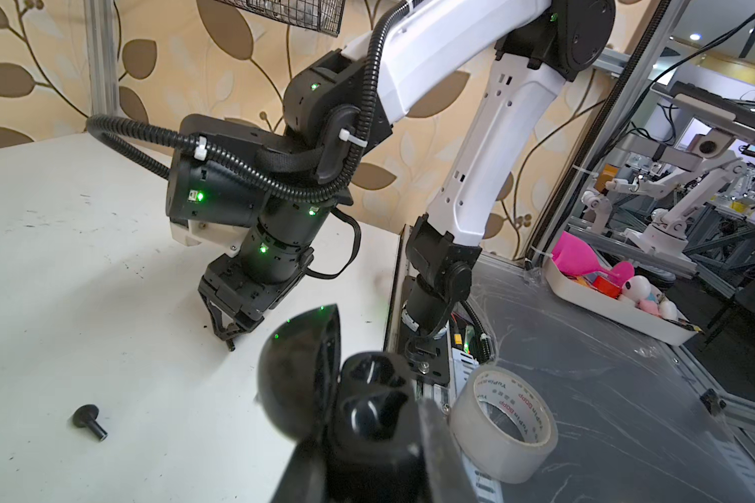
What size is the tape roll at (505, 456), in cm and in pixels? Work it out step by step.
Actual size: about 10.2 cm
Edges: (471, 460), (532, 388)
Apparent size = sqrt((532 - 471)^2 + (460 - 388)^2) = 94 px
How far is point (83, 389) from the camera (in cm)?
29.4
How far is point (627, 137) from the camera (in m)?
0.625
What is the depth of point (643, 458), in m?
0.399
